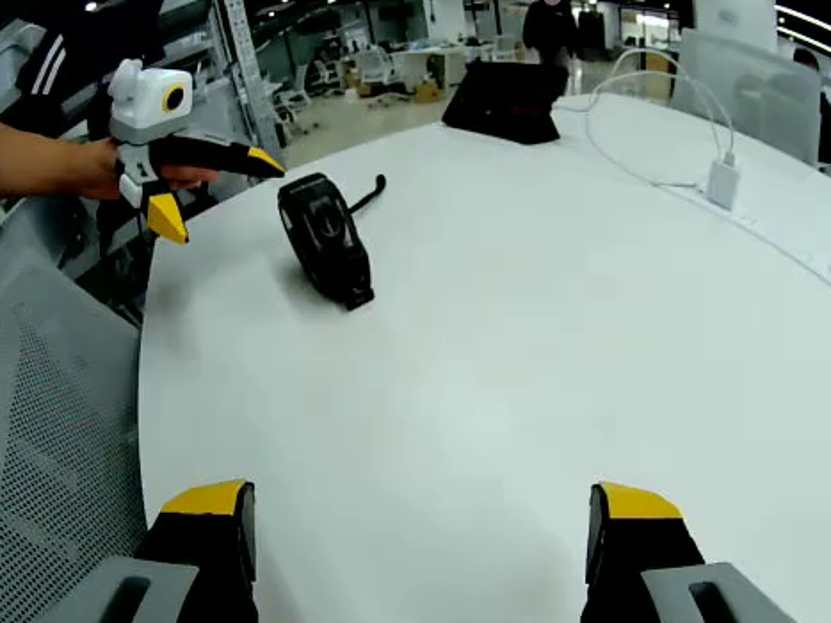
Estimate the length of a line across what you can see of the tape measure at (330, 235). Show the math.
True size ≈ 9.0 cm
Edges: (328, 297), (332, 181)
Size in pixels = √((332 − 328)² + (297 − 181)²) = 116 px
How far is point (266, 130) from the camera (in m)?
0.942
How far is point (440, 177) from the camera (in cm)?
45.0
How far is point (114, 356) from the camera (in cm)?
26.0
